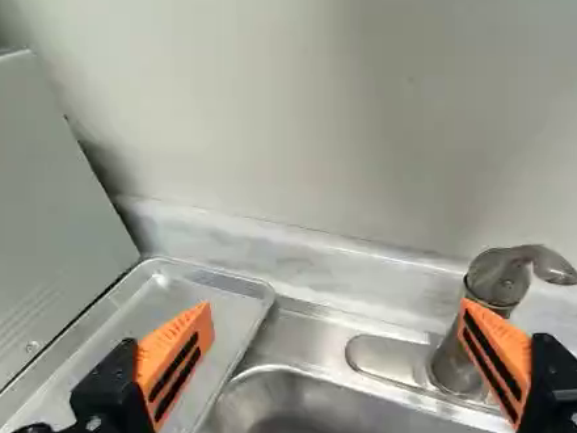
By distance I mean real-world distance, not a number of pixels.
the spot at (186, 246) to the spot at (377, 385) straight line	14.0 inches.
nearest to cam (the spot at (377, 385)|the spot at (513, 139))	The spot at (513, 139).
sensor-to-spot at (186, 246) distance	20.8 inches.
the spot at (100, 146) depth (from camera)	20.2 inches.
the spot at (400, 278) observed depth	15.5 inches.
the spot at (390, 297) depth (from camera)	16.3 inches.
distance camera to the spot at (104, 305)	18.6 inches.
